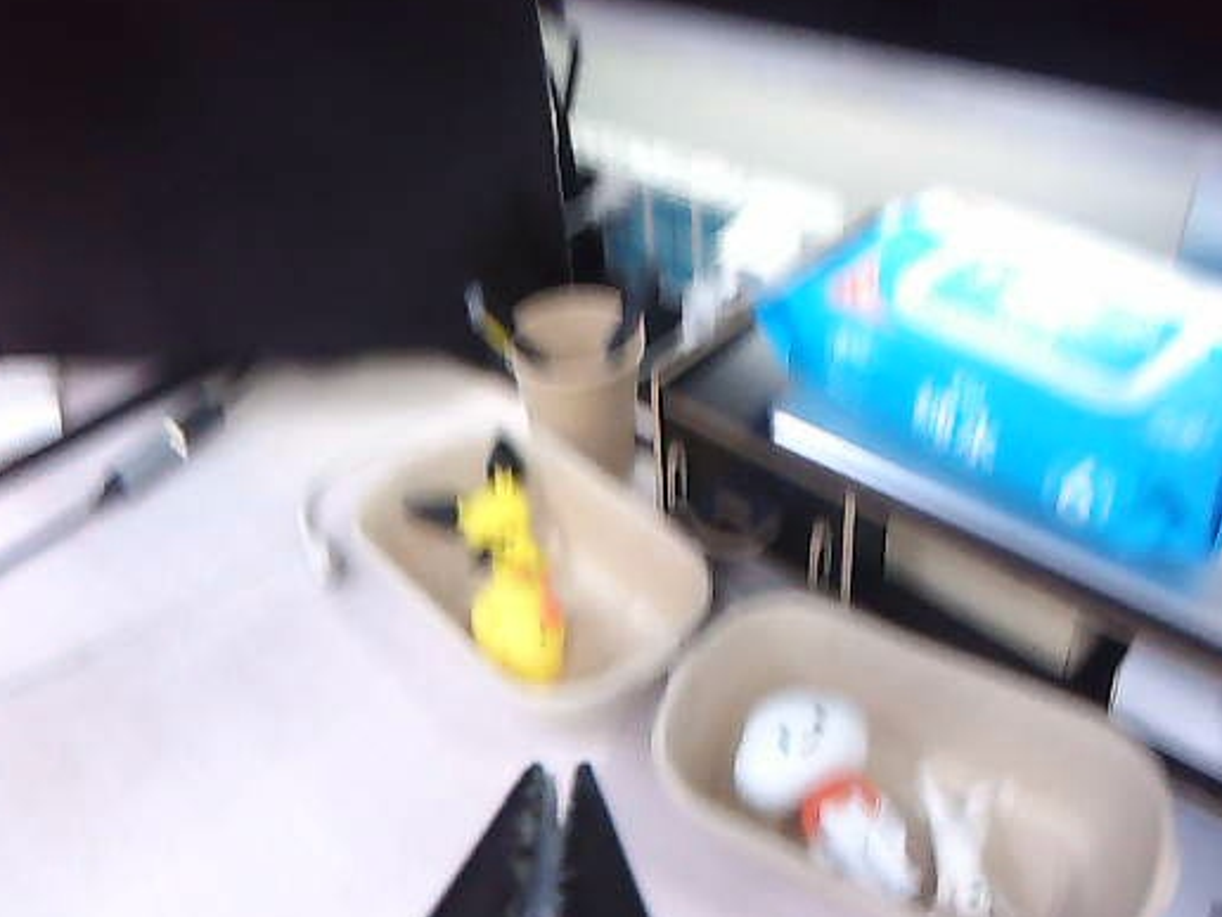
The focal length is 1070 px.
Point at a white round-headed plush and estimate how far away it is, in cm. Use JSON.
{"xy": [804, 740], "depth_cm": 43.2}
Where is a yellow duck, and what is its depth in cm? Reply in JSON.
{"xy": [515, 612], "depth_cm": 49.3}
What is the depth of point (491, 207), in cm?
57.6
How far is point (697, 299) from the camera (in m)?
0.718
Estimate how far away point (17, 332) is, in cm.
64.6
